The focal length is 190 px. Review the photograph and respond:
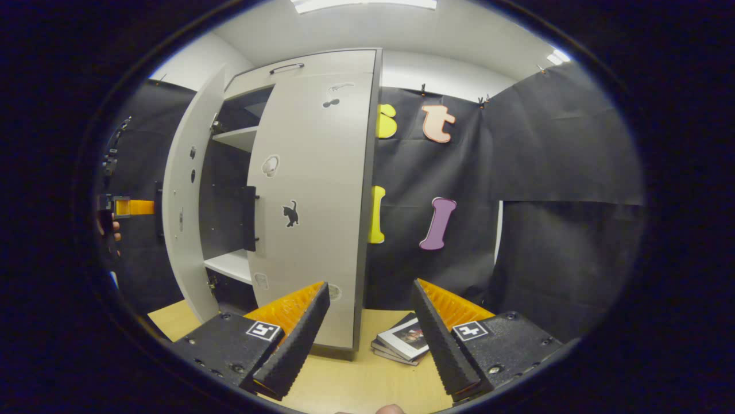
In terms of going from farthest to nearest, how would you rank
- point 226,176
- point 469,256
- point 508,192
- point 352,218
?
point 469,256 > point 508,192 > point 226,176 > point 352,218

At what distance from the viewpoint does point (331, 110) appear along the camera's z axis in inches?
13.15

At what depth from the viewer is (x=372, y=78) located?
0.328 m

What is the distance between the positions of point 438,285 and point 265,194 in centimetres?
92.8

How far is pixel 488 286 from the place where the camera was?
2.538 feet

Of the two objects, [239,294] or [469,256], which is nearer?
[239,294]

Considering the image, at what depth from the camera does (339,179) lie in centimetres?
34.1

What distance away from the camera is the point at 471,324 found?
0.219ft

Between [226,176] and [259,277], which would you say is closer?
[259,277]

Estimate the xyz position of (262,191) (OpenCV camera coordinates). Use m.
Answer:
(-0.227, -0.048, 0.344)

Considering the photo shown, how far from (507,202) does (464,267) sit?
0.440 meters

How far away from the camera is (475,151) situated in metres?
0.802

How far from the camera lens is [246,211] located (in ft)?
1.098

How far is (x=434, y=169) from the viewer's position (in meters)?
0.823

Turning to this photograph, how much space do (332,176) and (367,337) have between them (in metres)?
0.701

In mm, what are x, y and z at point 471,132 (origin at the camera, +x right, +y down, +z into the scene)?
(554, -478, 786)

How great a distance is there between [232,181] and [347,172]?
508mm
